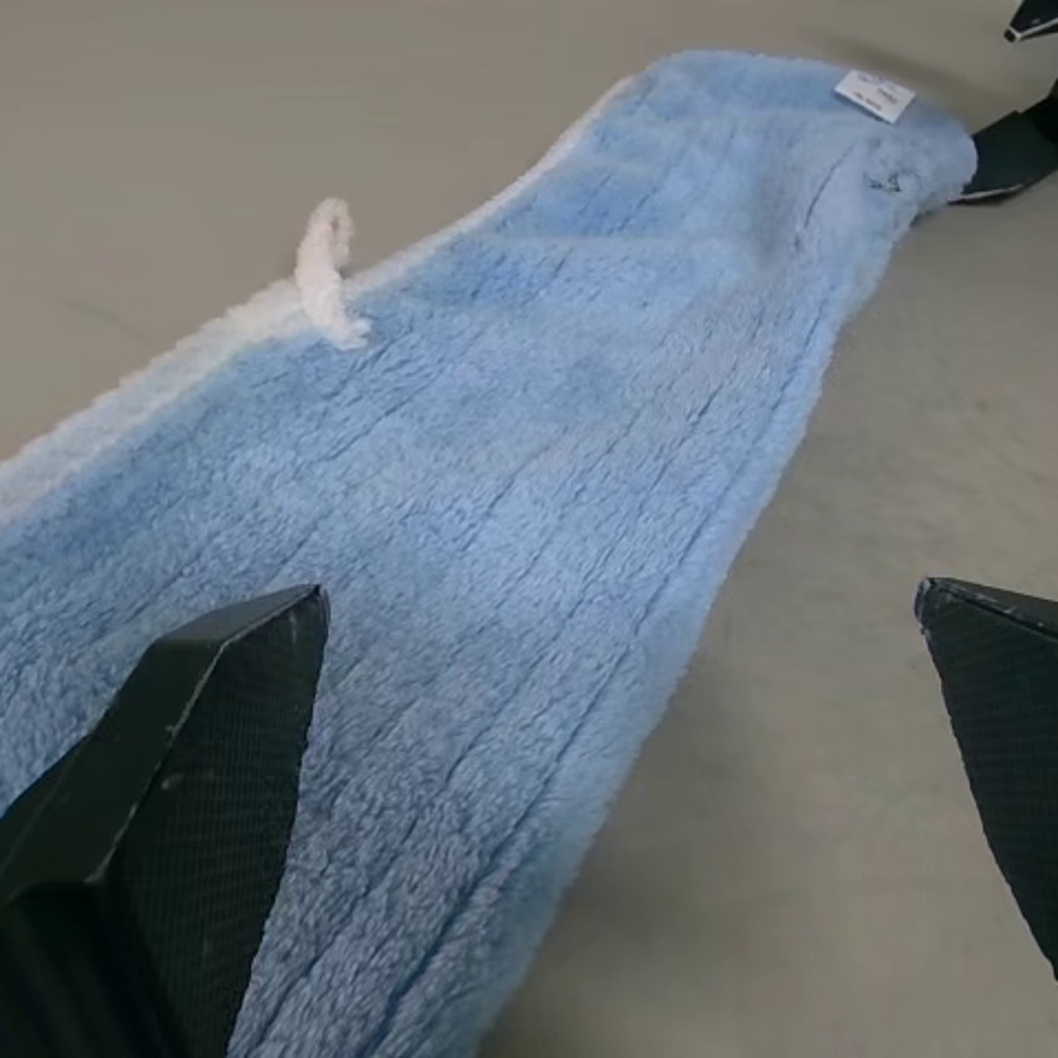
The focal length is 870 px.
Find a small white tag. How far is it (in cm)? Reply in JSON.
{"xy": [873, 93], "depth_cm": 29.7}
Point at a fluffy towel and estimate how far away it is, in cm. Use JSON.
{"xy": [521, 486], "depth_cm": 15.1}
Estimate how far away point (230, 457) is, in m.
0.145
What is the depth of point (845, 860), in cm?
14.3
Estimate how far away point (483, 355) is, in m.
0.184
